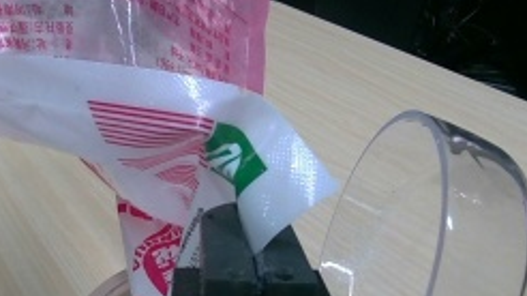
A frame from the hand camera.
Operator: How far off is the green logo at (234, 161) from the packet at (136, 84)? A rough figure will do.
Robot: Roughly 3 cm.
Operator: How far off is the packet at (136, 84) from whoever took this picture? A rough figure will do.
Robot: Roughly 10 cm from the viewpoint.
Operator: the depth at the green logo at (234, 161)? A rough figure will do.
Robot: Looks like 10 cm.
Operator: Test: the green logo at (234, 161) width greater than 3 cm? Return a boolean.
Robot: False
